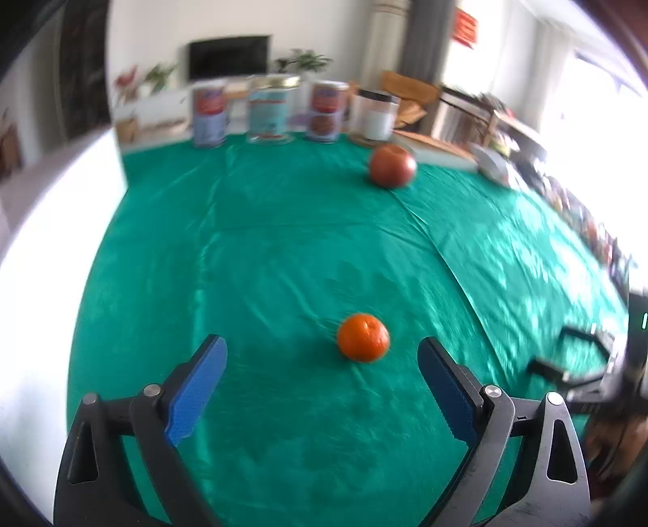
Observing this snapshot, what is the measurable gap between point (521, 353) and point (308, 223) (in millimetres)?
258

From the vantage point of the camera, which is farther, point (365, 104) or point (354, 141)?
point (354, 141)

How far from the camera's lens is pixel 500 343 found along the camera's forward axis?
0.595 feet

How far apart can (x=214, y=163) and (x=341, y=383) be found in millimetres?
345

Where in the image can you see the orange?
(363, 337)

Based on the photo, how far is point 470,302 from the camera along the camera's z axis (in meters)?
0.211

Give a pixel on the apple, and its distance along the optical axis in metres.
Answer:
(392, 166), 0.302 metres

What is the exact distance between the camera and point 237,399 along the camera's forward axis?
134 mm

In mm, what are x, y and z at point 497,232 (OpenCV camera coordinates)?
(273, -55, 314)

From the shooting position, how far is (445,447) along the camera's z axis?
0.121 metres

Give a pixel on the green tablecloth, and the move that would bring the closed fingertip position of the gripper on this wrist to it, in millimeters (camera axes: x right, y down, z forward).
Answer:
(284,243), offset (-34, -58, 102)

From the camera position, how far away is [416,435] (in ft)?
0.418

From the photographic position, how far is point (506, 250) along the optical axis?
28.5cm

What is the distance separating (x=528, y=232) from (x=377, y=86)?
2519 millimetres

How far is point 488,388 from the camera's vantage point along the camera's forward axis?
67 millimetres

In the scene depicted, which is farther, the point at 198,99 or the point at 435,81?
the point at 435,81

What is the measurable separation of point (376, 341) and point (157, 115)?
9.476 ft

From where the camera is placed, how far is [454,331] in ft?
0.611

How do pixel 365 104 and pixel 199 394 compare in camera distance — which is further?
pixel 365 104

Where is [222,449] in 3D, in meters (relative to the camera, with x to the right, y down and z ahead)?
(-0.057, 0.106, 0.110)
